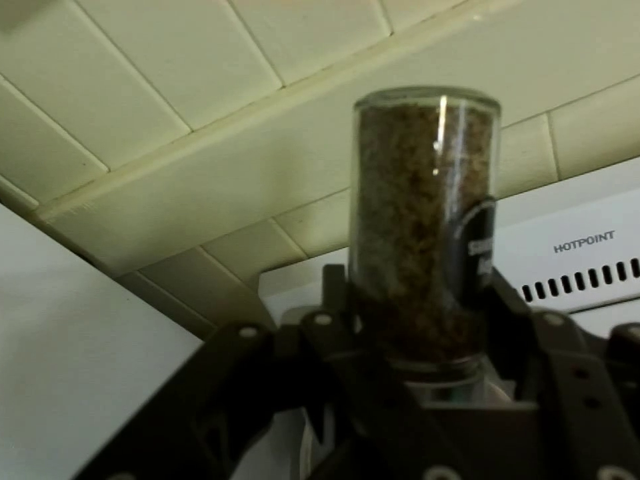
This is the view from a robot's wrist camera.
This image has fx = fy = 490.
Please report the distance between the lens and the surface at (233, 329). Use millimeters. 118 mm
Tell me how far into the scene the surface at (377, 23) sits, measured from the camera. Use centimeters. 32.1 cm
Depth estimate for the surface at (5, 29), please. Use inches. 12.4 in
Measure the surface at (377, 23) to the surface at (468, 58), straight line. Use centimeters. 6.6 cm
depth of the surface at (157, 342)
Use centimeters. 42.8 cm
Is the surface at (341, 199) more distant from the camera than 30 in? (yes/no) No
